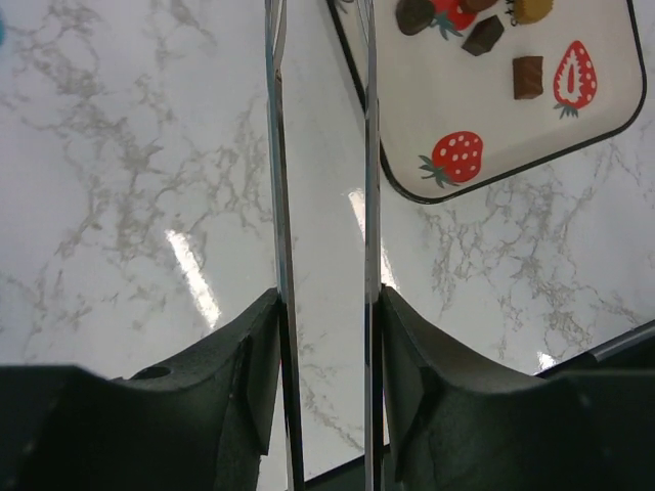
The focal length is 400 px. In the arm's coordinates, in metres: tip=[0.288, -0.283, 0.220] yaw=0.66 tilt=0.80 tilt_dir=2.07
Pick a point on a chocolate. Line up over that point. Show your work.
Chocolate: at (528, 67)
Going straight down, the gripper lands at: (292, 246)
Offset right in the image ≈ 0.205 m
Offset up in the image ≈ 0.157 m
Image right, in the arm's axes = (cos(yaw), sin(yaw)) = (cos(0.66), sin(0.66)) = (0.790, 0.613)
Image up, in the arm's axes = (-sin(yaw), cos(yaw)) = (-0.613, 0.790)
Move = offset right × image right + offset up × image up = 0.205 × (0.790, 0.613) + 0.157 × (-0.613, 0.790) = (0.066, 0.250) m
Goal = tip + move = (0.288, -0.283) + (0.066, 0.250) = (0.354, -0.033) m
Distance to move = √(0.066² + 0.250²) = 0.259 m
Lined up already (within 0.02 m)? 0.259 ≥ 0.02, so no
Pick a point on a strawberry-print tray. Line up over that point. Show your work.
Strawberry-print tray: at (455, 132)
Going straight down, the gripper lands at: (292, 246)
Offset right in the image ≈ 0.147 m
Offset up in the image ≈ 0.101 m
Image right, in the arm's axes = (cos(yaw), sin(yaw)) = (cos(0.66), sin(0.66)) = (0.790, 0.613)
Image up, in the arm's axes = (-sin(yaw), cos(yaw)) = (-0.613, 0.790)
Move = offset right × image right + offset up × image up = 0.147 × (0.790, 0.613) + 0.101 × (-0.613, 0.790) = (0.054, 0.170) m
Goal = tip + move = (0.288, -0.283) + (0.054, 0.170) = (0.342, -0.113) m
Distance to move = √(0.054² + 0.170²) = 0.178 m
Lined up already (within 0.02 m)? 0.178 ≥ 0.02, so no
